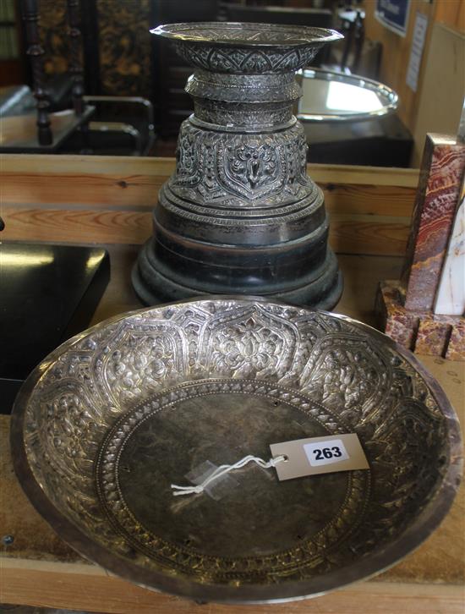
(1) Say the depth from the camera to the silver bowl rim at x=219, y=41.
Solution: 77.2 centimeters
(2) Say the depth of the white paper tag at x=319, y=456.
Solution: 73.5 centimeters
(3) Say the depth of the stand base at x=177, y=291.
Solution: 87.5 centimeters
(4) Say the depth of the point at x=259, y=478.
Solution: 72.4 centimeters
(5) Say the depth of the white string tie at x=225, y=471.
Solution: 72.4 centimeters
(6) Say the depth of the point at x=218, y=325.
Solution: 82.4 centimeters
